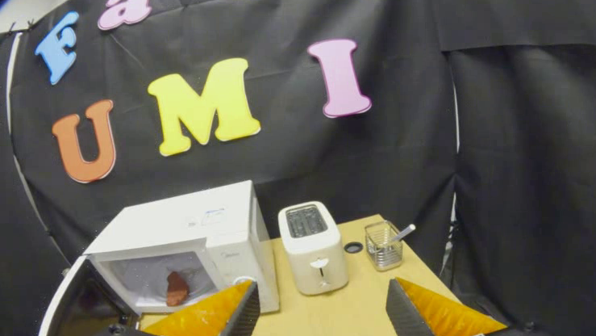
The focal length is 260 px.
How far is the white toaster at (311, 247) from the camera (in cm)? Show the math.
True span ≈ 11.5 cm
Edges: (287, 255), (340, 240)
Apparent span = √((340 - 287)² + (255 - 240)²) = 55 px
Depth = focal length × true span / apparent span = 260 × 11.5 / 55 = 54.4 cm
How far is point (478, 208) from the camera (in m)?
0.905
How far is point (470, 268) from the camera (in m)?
1.026
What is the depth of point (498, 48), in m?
0.570
